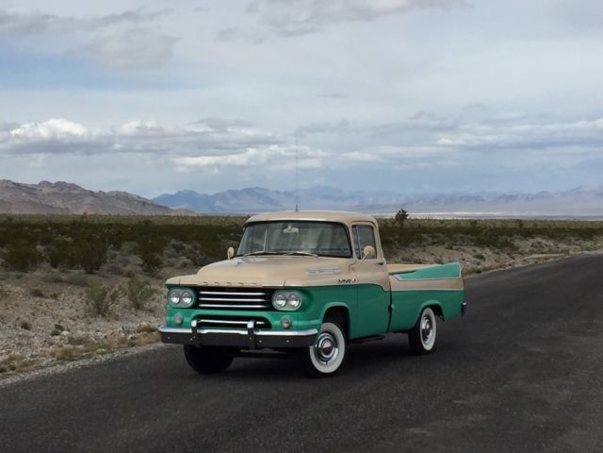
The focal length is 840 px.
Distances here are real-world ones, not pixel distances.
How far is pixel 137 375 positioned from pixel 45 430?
3002 millimetres

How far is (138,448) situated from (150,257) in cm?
2150

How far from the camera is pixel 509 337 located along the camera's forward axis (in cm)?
1380

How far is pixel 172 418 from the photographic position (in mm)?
7965

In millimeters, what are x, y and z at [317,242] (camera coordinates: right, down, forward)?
(197, 197, 10680)

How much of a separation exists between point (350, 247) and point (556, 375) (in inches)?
117

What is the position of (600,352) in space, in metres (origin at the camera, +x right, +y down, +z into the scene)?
(4.38, 1.84, 12.33)

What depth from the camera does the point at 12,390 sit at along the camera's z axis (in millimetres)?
9906

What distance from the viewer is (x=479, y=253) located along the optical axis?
46.3 metres

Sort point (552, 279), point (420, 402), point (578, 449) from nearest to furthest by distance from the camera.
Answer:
point (578, 449), point (420, 402), point (552, 279)

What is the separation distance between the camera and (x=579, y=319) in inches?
646

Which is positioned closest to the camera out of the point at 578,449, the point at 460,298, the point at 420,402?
the point at 578,449

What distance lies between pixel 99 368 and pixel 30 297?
30.3 ft

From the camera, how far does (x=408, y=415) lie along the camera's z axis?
8016 mm

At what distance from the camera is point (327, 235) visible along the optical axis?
10711 mm

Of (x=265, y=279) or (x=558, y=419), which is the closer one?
(x=558, y=419)

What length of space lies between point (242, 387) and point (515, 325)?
7.45 m

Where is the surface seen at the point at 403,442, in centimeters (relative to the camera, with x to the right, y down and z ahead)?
(85, 180, 704)

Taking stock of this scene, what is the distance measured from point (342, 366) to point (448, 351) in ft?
7.03

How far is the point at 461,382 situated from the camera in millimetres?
9781

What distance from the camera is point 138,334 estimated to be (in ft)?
52.1

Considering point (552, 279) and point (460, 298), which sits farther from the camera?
point (552, 279)

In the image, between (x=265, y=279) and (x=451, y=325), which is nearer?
(x=265, y=279)
